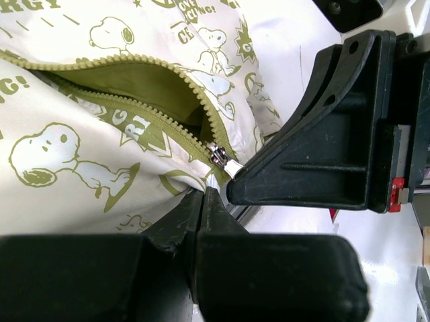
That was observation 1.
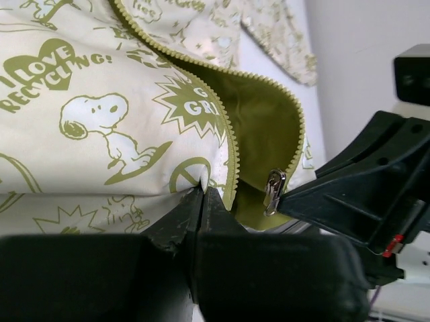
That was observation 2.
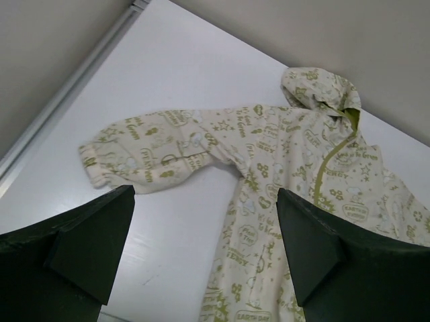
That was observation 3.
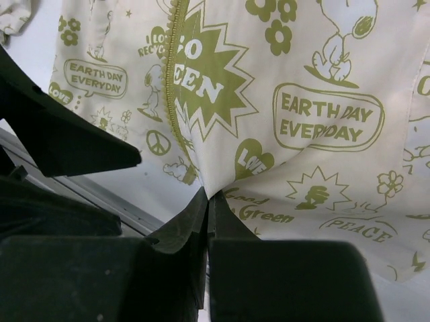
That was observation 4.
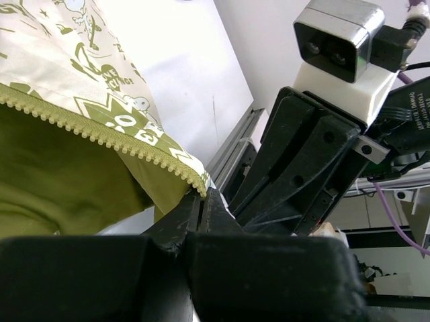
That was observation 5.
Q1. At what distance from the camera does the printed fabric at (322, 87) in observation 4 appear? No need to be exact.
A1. I'd estimate 17 cm.

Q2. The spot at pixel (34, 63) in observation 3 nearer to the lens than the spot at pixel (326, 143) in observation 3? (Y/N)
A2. Y

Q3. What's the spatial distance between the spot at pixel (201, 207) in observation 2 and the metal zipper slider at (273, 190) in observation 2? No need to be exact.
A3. It comes to 8 cm.

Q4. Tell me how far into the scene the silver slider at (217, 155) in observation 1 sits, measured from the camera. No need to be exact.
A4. 16 cm.

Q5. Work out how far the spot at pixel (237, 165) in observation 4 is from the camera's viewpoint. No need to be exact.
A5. The spot at pixel (237, 165) in observation 4 sits about 14 cm away.

